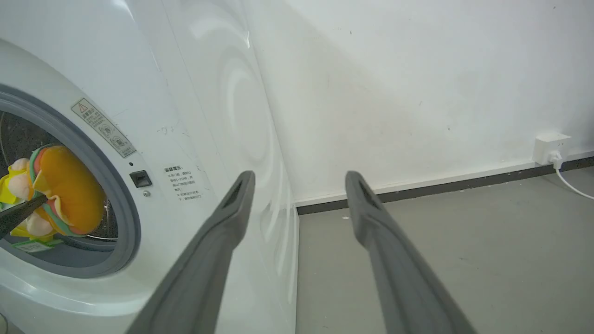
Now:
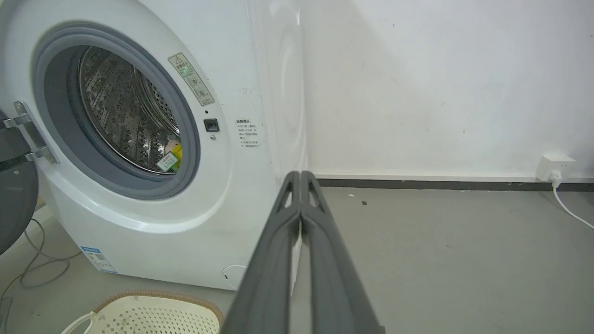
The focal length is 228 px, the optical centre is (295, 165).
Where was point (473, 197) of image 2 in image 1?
[474, 196]
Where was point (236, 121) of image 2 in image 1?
[165, 170]
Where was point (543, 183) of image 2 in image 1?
[543, 167]
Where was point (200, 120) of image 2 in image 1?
[126, 175]
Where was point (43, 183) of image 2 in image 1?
out of view
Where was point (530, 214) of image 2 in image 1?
[540, 203]
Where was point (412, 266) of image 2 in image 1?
hidden
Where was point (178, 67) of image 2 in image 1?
[85, 116]
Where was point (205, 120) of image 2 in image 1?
[132, 174]
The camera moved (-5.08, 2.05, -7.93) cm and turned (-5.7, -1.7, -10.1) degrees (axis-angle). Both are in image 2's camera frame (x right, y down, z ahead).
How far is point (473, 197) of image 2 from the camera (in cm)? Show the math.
Match in image 1: (474, 196)
Lens distortion: small
With the camera's turn undone = (474, 196) rotated by (5.7, 1.7, 10.1) degrees = (476, 205)
Parallax in y = 205 - 197 = 8 px, too small to triangulate
Estimated depth ~ 85.9 cm
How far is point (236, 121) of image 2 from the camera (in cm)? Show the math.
Match in image 1: (165, 170)
Lens distortion: small
With the camera's turn undone = (165, 170) rotated by (5.7, 1.7, 10.1) degrees = (176, 125)
Parallax in x = 176 - 236 = -60 px
Pixels from centre = 176 - 295 = -119 px
Depth = (focal length * move right - pixels from centre * move ahead) / parallax = (228 * (-5.08) - (-119) * (-7.93)) / (-60) = (-1158.24 - 943.67) / (-60) = -2101.91 / (-60) = 35.0 cm
